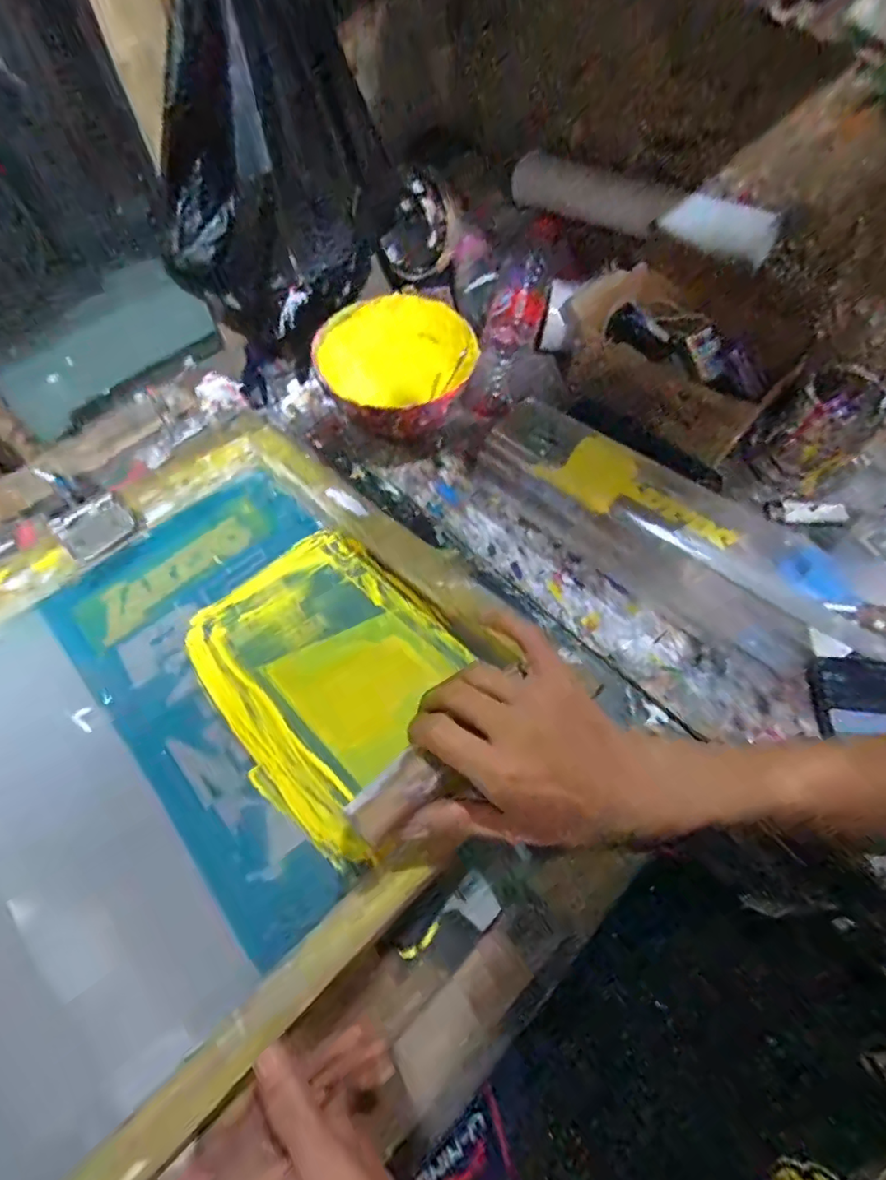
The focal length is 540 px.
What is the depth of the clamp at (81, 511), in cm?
51.0
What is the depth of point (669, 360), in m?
0.538
